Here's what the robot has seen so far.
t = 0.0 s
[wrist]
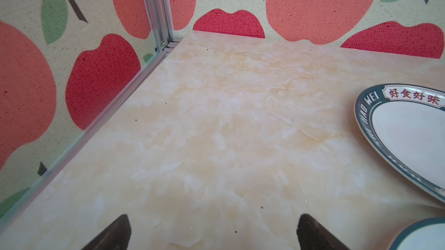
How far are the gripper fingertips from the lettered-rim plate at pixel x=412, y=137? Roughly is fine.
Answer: About 26 cm.
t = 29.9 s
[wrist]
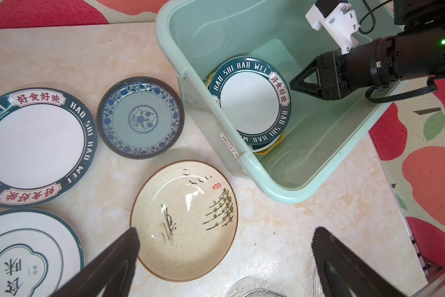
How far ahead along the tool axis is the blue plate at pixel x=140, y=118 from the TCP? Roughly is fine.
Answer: That'd be 26 cm.
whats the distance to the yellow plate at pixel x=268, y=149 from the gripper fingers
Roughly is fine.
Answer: About 29 cm.
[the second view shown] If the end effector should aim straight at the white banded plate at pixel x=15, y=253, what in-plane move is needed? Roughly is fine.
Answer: Roughly 31 cm left and 18 cm down.
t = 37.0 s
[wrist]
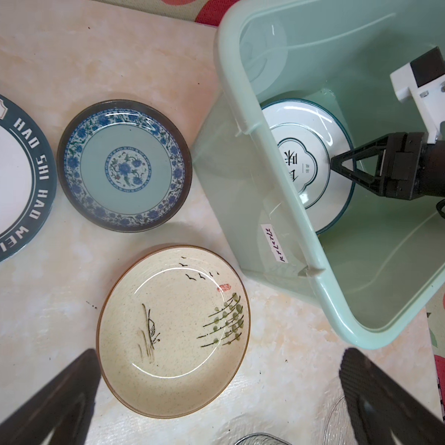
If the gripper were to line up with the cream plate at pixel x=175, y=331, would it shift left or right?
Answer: Left, judging by the image.
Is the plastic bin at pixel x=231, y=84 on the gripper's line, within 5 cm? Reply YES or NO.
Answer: NO
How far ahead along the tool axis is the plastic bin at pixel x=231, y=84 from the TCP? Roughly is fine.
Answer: 12 cm from the fingertips.
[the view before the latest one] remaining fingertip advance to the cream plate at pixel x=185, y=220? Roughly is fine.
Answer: Something like 16 cm.
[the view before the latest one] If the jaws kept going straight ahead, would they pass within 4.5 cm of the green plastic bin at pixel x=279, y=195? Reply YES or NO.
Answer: NO
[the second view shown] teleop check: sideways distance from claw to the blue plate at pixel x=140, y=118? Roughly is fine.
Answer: My estimate is 16 cm left.
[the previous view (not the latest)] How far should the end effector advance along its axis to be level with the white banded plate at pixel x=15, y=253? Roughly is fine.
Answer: 10 cm.
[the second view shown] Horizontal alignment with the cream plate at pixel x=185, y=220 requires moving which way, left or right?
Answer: Left, judging by the image.
